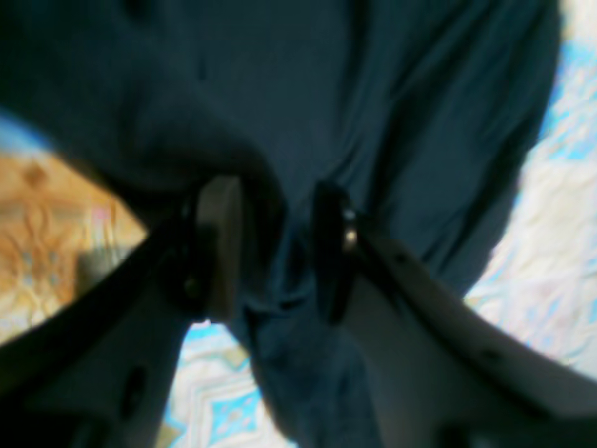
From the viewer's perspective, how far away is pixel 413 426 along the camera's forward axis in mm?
72

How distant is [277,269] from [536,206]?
0.754ft

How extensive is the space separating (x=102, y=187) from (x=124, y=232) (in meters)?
0.021

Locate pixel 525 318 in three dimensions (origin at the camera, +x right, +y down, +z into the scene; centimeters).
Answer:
(18.5, 7.8, 29.5)

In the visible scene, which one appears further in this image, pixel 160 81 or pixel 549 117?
pixel 549 117

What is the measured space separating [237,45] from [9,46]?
8.4 centimetres

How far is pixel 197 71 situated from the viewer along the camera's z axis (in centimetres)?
13.2

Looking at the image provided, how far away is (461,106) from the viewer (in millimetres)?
211

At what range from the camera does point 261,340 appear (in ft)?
0.541

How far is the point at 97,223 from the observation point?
13.5cm

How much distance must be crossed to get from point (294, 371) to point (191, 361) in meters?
0.051

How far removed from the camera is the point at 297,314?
0.163 meters

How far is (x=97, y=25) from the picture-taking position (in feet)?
0.388

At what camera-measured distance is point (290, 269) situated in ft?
0.515

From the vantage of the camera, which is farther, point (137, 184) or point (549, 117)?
point (549, 117)

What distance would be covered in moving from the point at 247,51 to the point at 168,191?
69mm

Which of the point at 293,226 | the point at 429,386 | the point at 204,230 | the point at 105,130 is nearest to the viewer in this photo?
the point at 429,386

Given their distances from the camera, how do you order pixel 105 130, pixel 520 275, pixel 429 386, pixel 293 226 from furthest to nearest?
pixel 520 275 > pixel 293 226 > pixel 105 130 > pixel 429 386

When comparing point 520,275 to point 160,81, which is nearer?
point 160,81

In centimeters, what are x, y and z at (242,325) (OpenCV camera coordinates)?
(-2.8, 4.9, 16.4)

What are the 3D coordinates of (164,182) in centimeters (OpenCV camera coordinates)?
(-5.3, -1.6, 13.0)

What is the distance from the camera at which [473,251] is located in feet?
0.730

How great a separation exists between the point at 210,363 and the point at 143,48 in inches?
5.67
